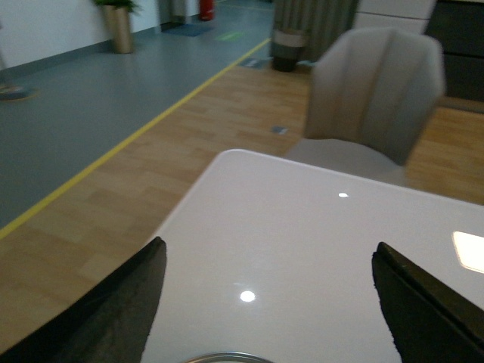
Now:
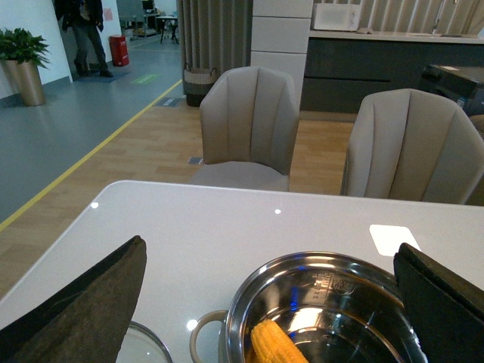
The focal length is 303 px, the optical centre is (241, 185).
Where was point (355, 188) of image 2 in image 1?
out of view
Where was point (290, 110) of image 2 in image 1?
[428, 86]
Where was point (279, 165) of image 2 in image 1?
[396, 152]
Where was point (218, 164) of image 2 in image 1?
[319, 140]
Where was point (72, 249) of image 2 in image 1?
[191, 228]
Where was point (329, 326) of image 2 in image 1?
out of view
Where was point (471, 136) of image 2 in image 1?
out of view
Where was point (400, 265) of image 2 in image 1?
on the gripper
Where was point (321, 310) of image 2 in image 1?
out of view
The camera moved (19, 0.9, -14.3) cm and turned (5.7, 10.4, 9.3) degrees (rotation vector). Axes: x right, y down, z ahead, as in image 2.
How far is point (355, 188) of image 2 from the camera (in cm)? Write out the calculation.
Same point in image 1: out of view, so can't triangulate
Estimated depth ≈ 113.8 cm
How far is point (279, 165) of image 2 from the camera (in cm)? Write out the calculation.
Same point in image 1: (396, 152)
Lens distortion: small
Corrected for the turn = (396, 152) rotated by (-5.7, -10.4, -9.3) degrees = (327, 165)
Parallax in x = 327 − 279 = 48 px
Pixels from centre = 327 − 241 = 86 px
Depth = (focal length × move right − pixels from centre × move ahead) / parallax = (303 × 19 − 86 × (-14.3)) / 48 = (5757 − (-1229.8)) / 48 = 6986.8 / 48 = 145.6 cm
